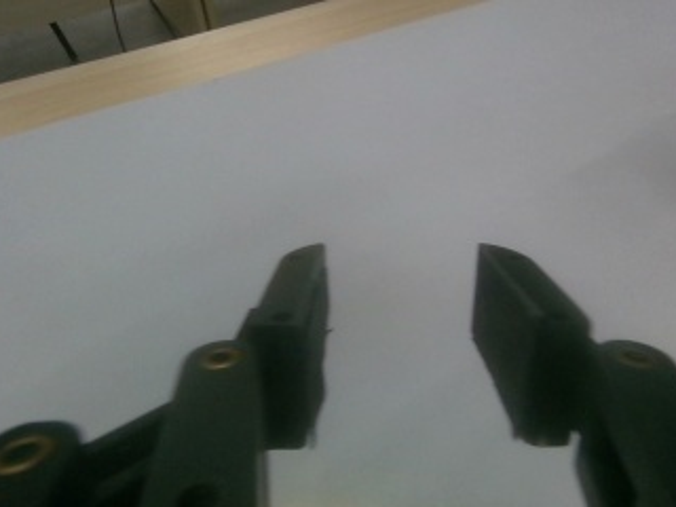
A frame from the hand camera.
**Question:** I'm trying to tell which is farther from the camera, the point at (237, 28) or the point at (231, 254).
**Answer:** the point at (237, 28)

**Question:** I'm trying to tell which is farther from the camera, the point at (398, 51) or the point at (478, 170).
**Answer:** the point at (398, 51)

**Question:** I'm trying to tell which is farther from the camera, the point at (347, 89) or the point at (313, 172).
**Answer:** the point at (347, 89)

